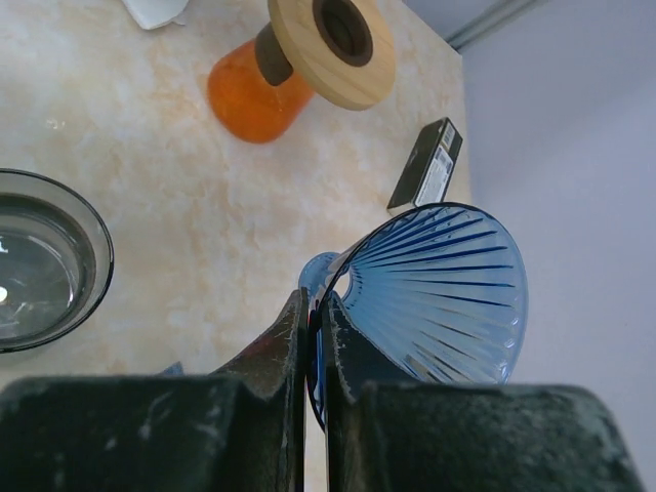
**Question:** how far between the blue ribbed dripper @ x=441, y=297 and the spot at x=634, y=90
(in m)
**Answer:** 0.561 meters

**Question:** how far between the spot at x=654, y=301 and the wooden collar @ x=297, y=62
(in m)
**Answer:** 0.491 meters

**Question:** how far between the spot at x=515, y=318 and the spot at x=586, y=171
(in m)
**Answer:** 0.506 meters

**Question:** how far between the spot at x=531, y=359 and the spot at x=390, y=84
(in m)
**Answer:** 0.439 meters

**Question:** Depth to the blue ribbed dripper @ x=441, y=297, please. (in m)
**Answer:** 0.175 meters

**Question:** From the camera, how far is the wooden collar @ x=297, y=62? (in m)
**Answer:** 0.266 meters

**Question:** From the camera, how far is the spot at x=515, y=318? (in m)
**Answer:** 0.164 meters

